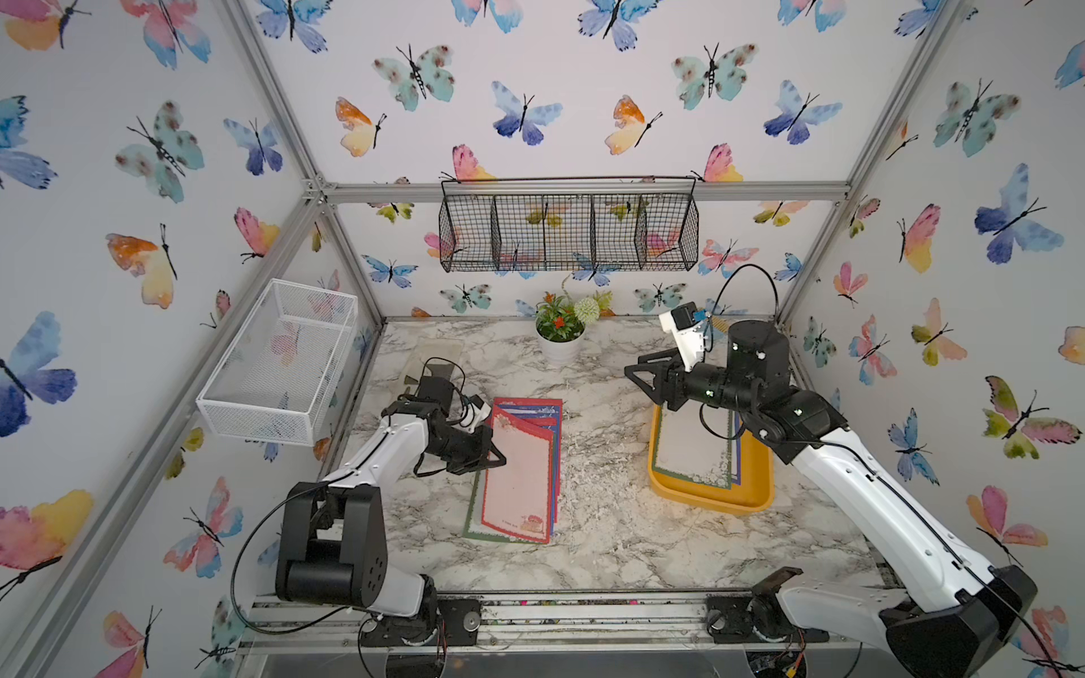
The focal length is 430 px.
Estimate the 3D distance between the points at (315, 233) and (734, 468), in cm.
108.7
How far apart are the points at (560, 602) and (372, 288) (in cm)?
91.7
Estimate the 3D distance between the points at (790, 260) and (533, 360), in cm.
73.2
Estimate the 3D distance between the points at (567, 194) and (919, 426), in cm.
83.7
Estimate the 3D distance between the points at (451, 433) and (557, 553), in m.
0.323
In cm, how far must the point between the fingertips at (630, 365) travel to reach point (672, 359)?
8.4
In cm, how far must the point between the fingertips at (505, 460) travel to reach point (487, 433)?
10.1
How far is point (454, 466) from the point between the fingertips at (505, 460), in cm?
10.7
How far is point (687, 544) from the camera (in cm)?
84.6
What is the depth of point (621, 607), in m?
0.780
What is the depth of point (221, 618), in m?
0.702
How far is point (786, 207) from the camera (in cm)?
100.6
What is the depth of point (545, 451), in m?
0.966
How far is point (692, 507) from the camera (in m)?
0.886
